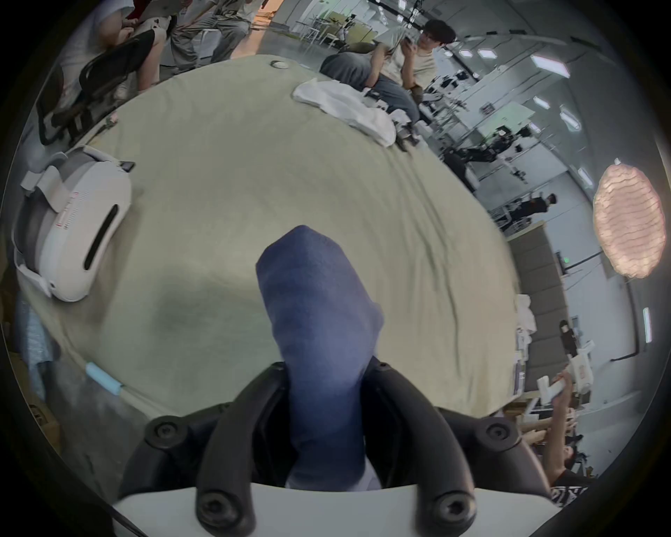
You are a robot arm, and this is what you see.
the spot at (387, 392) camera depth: 7.0 centimeters
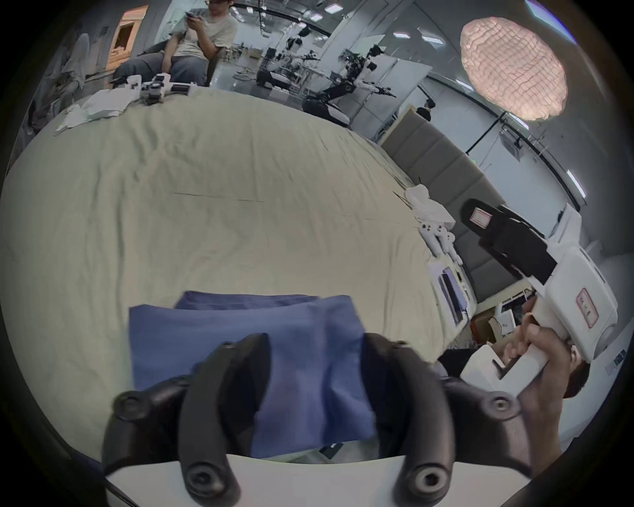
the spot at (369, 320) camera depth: 28.8 centimeters
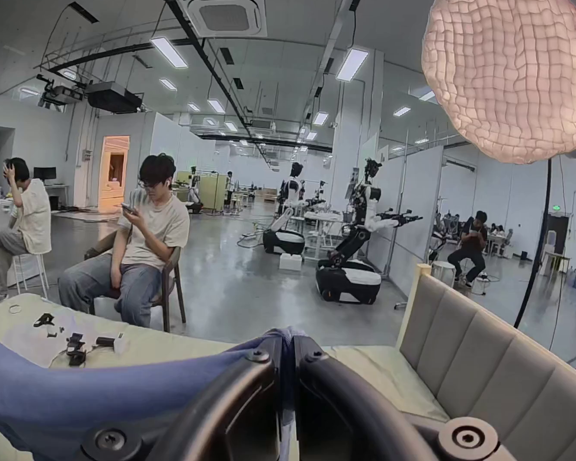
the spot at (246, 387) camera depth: 6.8 centimeters
